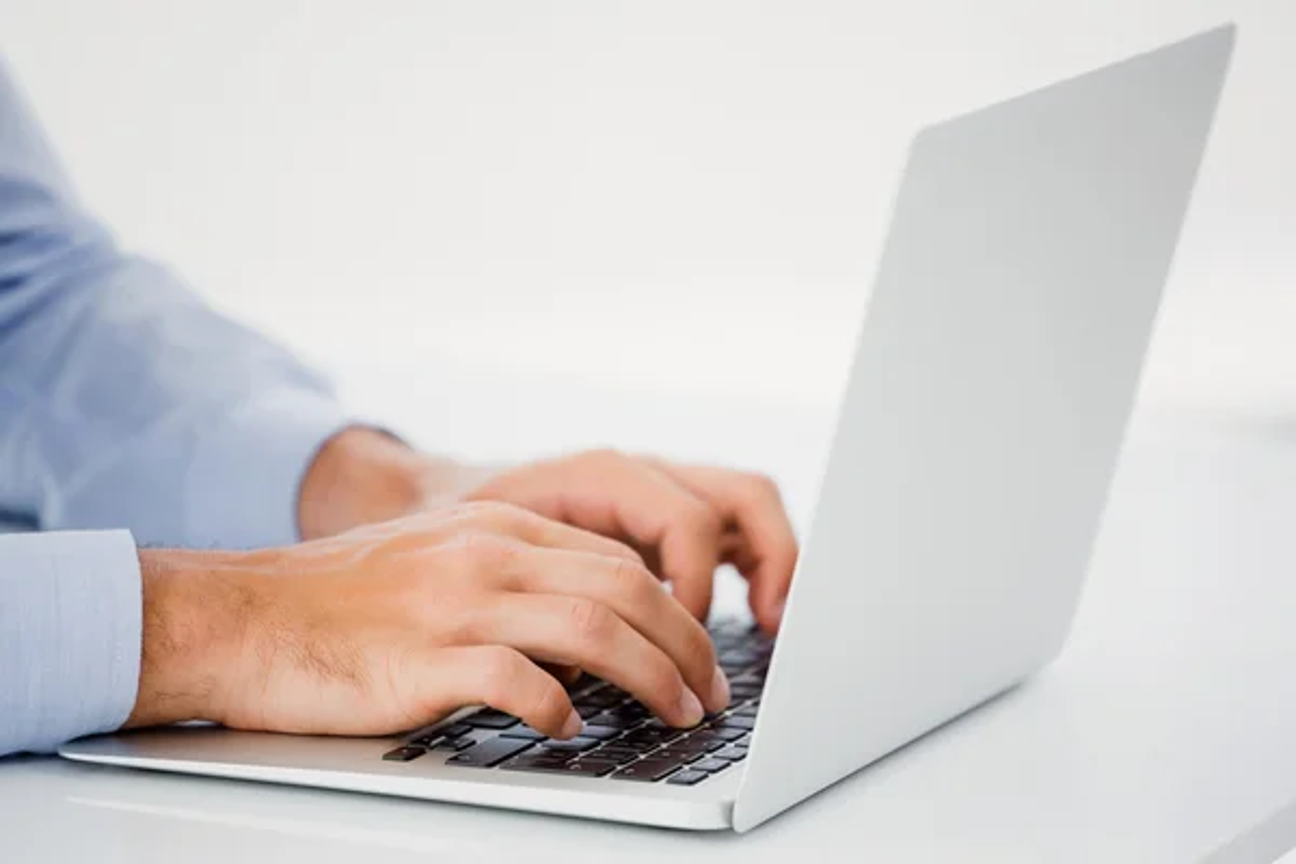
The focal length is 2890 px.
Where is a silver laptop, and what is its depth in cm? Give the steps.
Pixel: (893, 484)
Edge pixels: (487, 804), (1230, 52)
Span in the image = sqrt((1230 - 487)^2 + (804 - 52)^2) = 1057 px
Real span: about 33.3 cm
Distance from the camera = focal length * real span / span in the image = 2890 * 33.3 / 1057 = 91.0 cm
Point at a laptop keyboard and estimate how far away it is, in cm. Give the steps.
Pixel: (616, 726)
Edge pixels: (383, 757), (759, 705)
Span in the image = sqrt((759 - 383)^2 + (757 - 705)^2) = 380 px
Real span: about 12.3 cm
Distance from the camera = focal length * real span / span in the image = 2890 * 12.3 / 380 = 93.5 cm
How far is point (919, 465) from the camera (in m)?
0.88
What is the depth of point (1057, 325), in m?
0.95
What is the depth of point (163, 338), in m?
1.36
